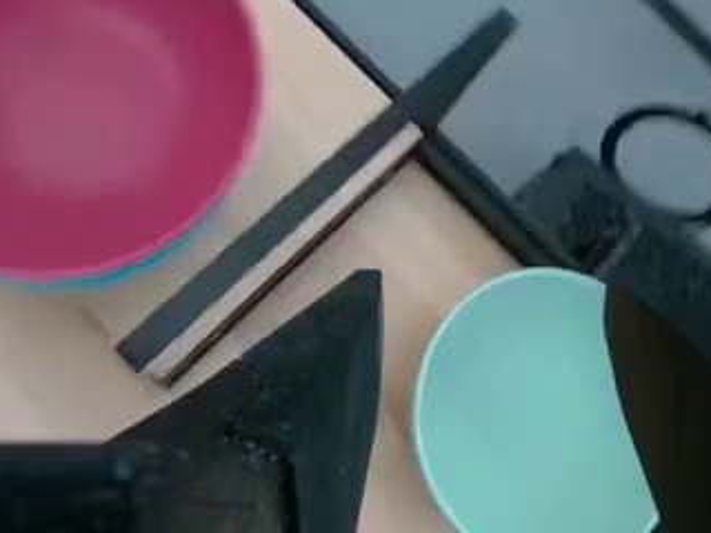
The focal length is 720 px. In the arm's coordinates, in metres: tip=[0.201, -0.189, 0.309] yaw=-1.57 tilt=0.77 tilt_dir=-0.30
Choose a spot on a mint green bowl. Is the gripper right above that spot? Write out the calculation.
Mint green bowl: at (521, 416)
Going straight down, the gripper lands at: (281, 404)
Offset right in the image: about 0.131 m
Offset up in the image: about -0.005 m
Image right, in the arm's axes = (cos(yaw), sin(yaw)) = (cos(-1.57), sin(-1.57)) = (0.001, -1.000)
Image up, in the arm's axes = (-sin(yaw), cos(yaw)) = (1.000, 0.001)
Move = offset right * image right + offset up * image up = 0.131 * (0.001, -1.000) + (-0.005) * (1.000, 0.001) = (-0.005, -0.131) m
Goal = tip + move = (0.201, -0.189) + (-0.005, -0.131) = (0.196, -0.320) m
Length of the move = sqrt((-0.005)^2 + (-0.131)^2) = 0.131 m
Lined up (within 0.02 m)? 0.131 >= 0.02, so no
